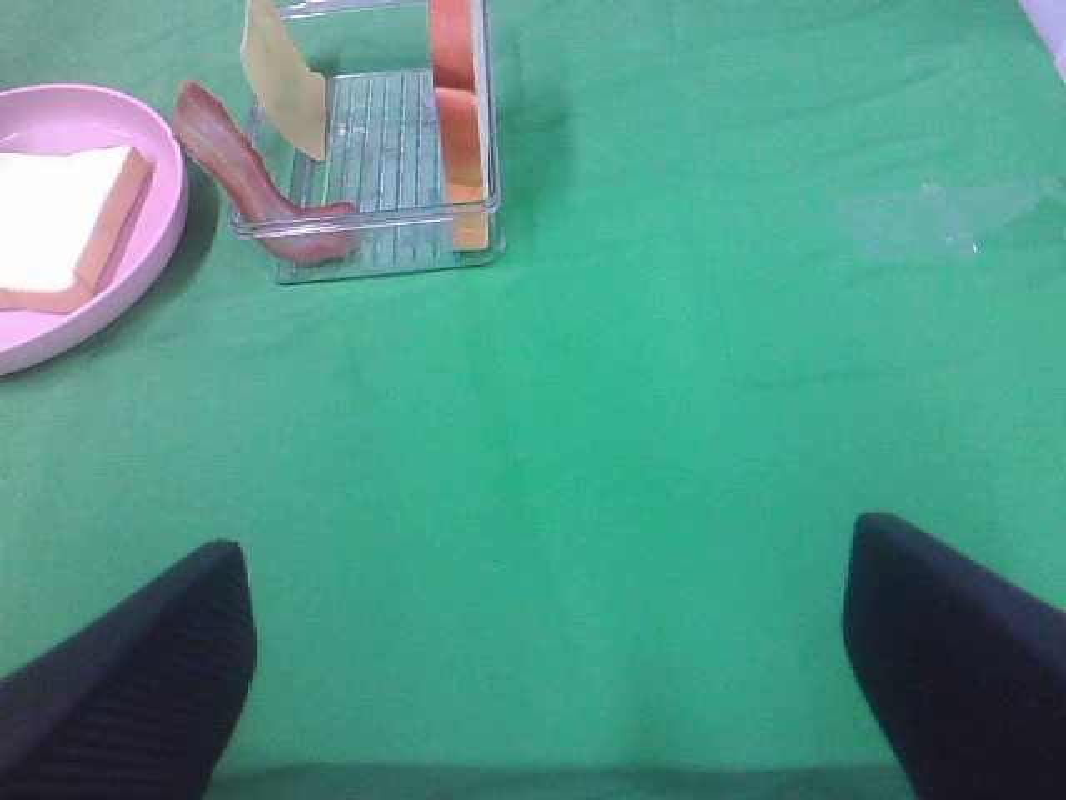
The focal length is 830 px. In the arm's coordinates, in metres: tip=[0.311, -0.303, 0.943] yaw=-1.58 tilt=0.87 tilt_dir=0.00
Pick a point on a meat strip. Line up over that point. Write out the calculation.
Meat strip: at (252, 177)
Going straight down, the gripper lands at: (541, 763)
Gap right in the image: about -0.137 m
Gap up in the image: about 0.260 m
Image right, in the arm's axes = (cos(yaw), sin(yaw)) = (cos(-1.58), sin(-1.58)) = (-0.009, -1.000)
Image up, in the arm's axes = (-sin(yaw), cos(yaw)) = (1.000, -0.009)
Move = gap right * image right + gap up * image up = -0.137 * (-0.009, -1.000) + 0.260 * (1.000, -0.009) = (0.261, 0.135) m
New position = tip + move = (0.311, -0.303) + (0.261, 0.135) = (0.572, -0.168) m
Distance to move = sqrt(0.261^2 + 0.135^2) = 0.294 m
Lined up before moving (within 0.02 m)? 0.294 >= 0.02, so no
